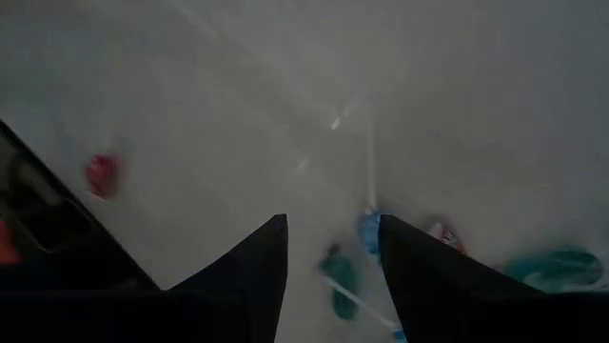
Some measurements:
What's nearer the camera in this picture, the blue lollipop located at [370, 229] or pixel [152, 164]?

The blue lollipop located at [370, 229].

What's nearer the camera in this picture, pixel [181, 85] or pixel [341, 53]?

Pixel [341, 53].

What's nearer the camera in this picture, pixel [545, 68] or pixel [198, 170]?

Pixel [545, 68].

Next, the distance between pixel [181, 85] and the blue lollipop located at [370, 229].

16.8 centimeters.

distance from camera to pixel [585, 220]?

15.6 centimeters.

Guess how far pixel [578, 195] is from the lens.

15.6 centimeters.

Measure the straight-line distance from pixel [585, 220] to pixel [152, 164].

28.2 centimeters.

